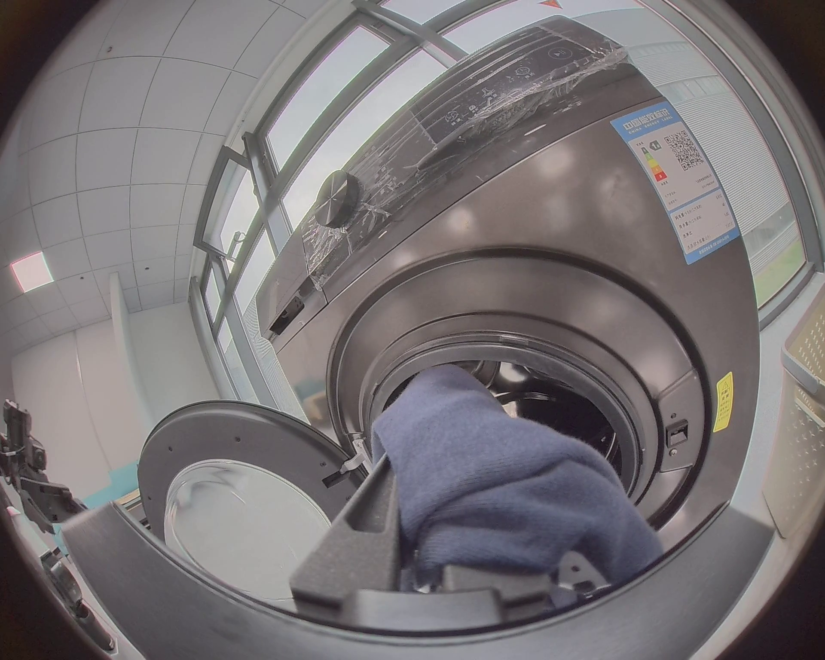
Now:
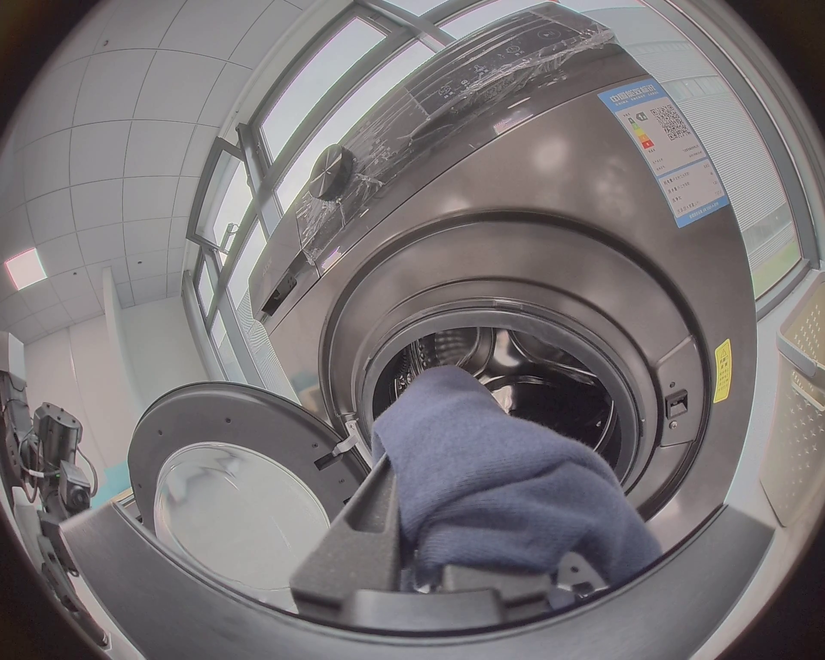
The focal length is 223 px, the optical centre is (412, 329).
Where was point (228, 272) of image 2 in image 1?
[235, 279]
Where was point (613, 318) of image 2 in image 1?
[617, 353]
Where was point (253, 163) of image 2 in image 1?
[259, 173]
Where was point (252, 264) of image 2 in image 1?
[259, 278]
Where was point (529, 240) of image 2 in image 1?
[536, 276]
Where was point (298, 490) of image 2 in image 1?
[306, 506]
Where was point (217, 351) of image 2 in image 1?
[223, 356]
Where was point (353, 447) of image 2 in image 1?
[360, 465]
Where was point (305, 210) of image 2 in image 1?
[312, 235]
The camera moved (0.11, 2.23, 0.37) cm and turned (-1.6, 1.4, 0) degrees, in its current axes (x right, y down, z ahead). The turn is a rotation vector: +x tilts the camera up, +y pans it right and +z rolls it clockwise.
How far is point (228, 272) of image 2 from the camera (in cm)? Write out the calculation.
Match in image 1: (235, 279)
Lens distortion: too large to triangulate
Estimated depth ≈ 197.2 cm
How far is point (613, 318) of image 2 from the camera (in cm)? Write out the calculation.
Match in image 1: (617, 353)
Lens distortion: too large to triangulate
Estimated depth ≈ 13.0 cm
